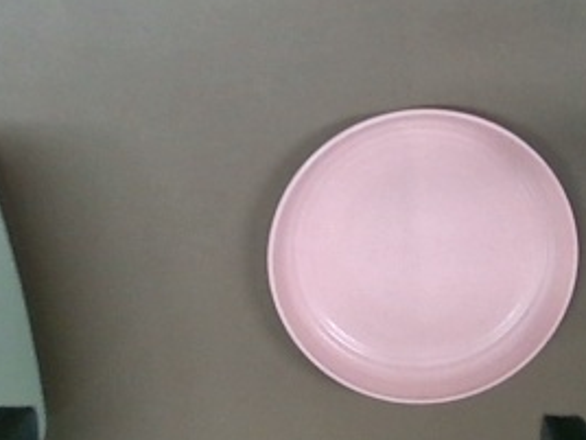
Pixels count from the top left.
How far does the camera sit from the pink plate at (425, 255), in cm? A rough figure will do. 56 centimetres
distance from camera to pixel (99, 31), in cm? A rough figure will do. 53 centimetres
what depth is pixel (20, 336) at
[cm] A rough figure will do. 56 centimetres
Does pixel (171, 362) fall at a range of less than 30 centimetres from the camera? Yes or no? No
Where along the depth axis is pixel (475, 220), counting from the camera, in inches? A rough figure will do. 22 inches
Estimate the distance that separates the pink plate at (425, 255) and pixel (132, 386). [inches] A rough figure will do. 9 inches
